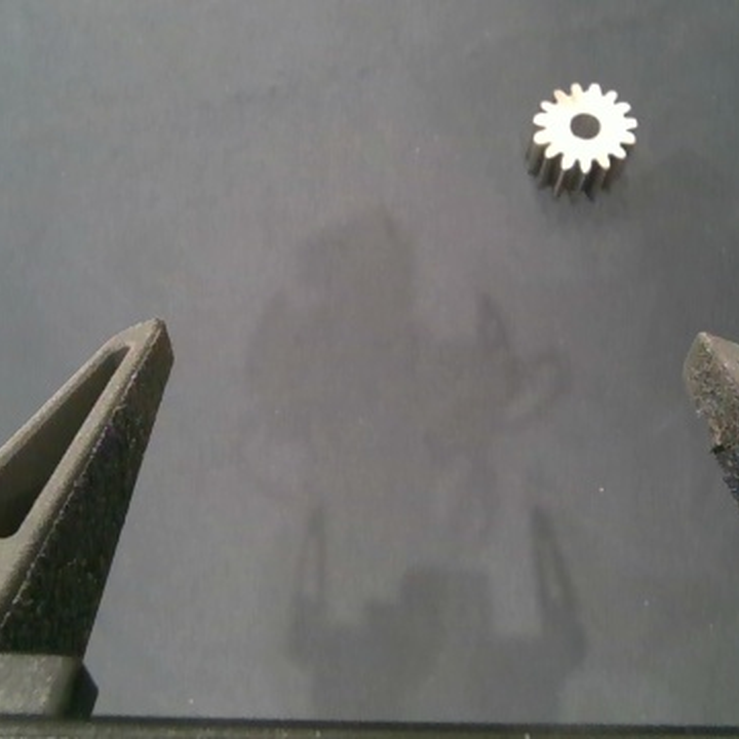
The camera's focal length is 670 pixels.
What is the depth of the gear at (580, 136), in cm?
32.3
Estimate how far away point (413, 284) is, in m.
0.353
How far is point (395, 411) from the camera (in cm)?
33.7
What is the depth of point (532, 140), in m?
0.346
